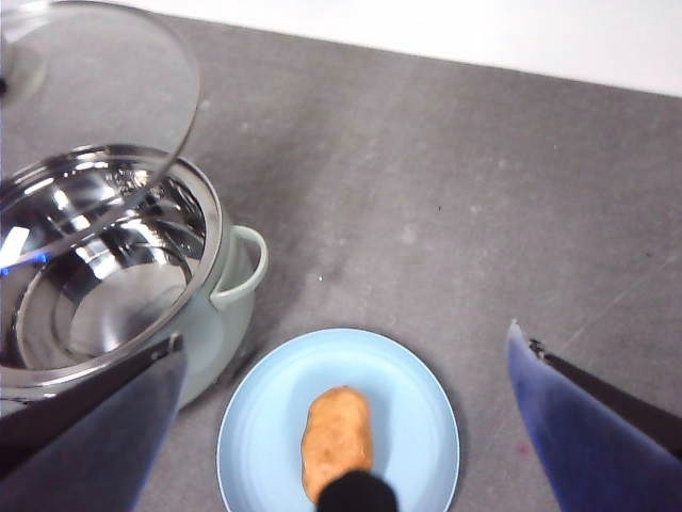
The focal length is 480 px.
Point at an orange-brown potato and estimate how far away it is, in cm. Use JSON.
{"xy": [337, 436], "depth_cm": 37.2}
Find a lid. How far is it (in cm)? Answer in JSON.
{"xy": [96, 74], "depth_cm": 74.2}
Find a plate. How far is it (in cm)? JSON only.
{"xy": [416, 436], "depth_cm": 42.1}
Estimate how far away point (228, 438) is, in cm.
41.1
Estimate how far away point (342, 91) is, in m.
0.698
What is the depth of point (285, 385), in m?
0.445
